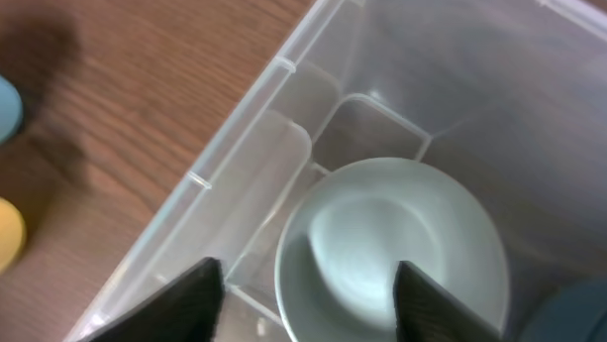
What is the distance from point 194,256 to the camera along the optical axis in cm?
13.1

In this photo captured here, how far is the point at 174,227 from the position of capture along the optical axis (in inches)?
4.12

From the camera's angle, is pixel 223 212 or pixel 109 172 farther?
pixel 109 172

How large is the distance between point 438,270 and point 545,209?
0.359 feet

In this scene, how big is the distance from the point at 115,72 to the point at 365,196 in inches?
8.58

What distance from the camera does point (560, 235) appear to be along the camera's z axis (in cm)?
24.2

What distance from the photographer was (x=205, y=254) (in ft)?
0.460

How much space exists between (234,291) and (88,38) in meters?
0.233

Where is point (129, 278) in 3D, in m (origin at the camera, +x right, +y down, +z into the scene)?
(-0.055, 0.034, 0.101)

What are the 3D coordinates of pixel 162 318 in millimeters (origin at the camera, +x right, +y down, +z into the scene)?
(-27, 28, 61)

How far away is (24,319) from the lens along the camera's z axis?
0.720 feet

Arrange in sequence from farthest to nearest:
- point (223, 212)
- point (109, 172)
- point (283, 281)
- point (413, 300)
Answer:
point (109, 172) → point (283, 281) → point (223, 212) → point (413, 300)

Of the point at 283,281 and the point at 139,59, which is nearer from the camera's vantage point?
the point at 283,281

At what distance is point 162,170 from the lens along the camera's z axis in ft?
0.799

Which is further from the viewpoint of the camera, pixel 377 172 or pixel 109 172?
pixel 109 172

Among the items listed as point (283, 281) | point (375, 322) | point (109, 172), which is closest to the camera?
point (283, 281)

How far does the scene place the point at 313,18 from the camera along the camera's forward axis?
0.121m

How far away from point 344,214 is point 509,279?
0.133m

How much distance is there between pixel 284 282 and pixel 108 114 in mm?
190

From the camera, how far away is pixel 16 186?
234 millimetres

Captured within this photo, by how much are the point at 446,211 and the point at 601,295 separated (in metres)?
0.090

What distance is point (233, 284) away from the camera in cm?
22.6

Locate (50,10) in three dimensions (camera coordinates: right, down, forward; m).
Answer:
(-0.208, -0.132, 0.261)
